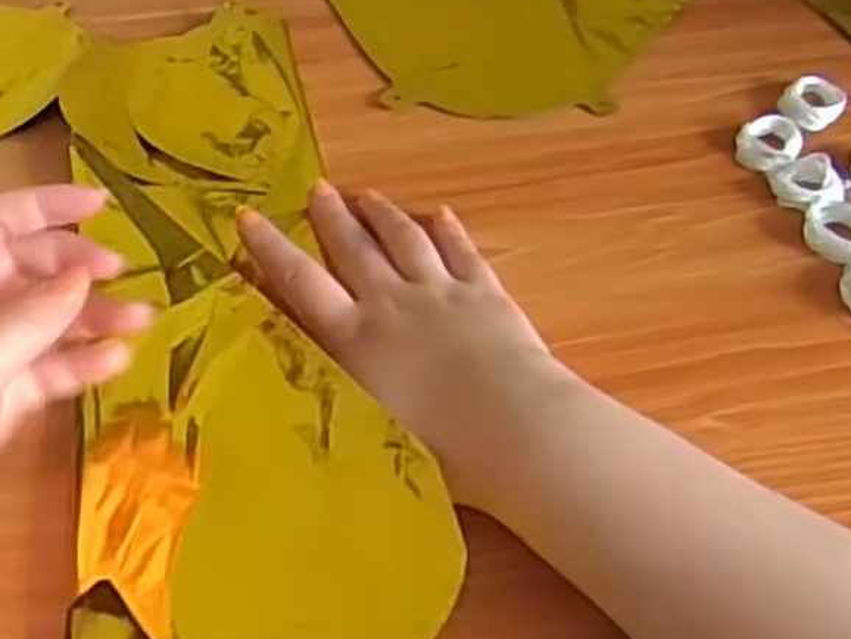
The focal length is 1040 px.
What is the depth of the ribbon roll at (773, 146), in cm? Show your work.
Edges: (735, 142), (803, 142)
Actual size ~ 3.4 cm
Apparent size = 803 - 735 = 68 px
Depth = focal length * actual size / apparent size = 1040 * 3.4 / 68 = 52.0 cm
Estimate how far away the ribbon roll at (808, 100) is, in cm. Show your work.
Edges: (786, 86), (836, 120)
Actual size ~ 3.1 cm
Apparent size = sqrt((836 - 786)**2 + (120 - 86)**2) = 60 px
Depth = focal length * actual size / apparent size = 1040 * 3.1 / 60 = 53.7 cm
